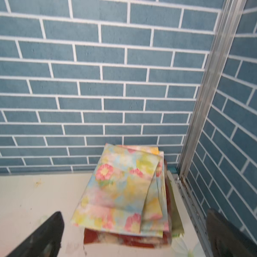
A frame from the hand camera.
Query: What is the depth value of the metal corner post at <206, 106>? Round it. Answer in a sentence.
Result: Relative to the camera, the metal corner post at <206, 106> sits at a depth of 17 in.
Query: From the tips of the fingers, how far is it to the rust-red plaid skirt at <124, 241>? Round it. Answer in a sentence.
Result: The distance from the fingertips to the rust-red plaid skirt at <124, 241> is 13 in.
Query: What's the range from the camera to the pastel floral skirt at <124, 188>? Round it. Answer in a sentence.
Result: Relative to the camera, the pastel floral skirt at <124, 188> sits at a depth of 14 in.
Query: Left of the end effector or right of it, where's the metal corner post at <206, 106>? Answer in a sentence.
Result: The side of the gripper that the metal corner post at <206, 106> is on is the right.
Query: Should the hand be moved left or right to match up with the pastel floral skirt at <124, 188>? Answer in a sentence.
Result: The side of the gripper that the pastel floral skirt at <124, 188> is on is the left.
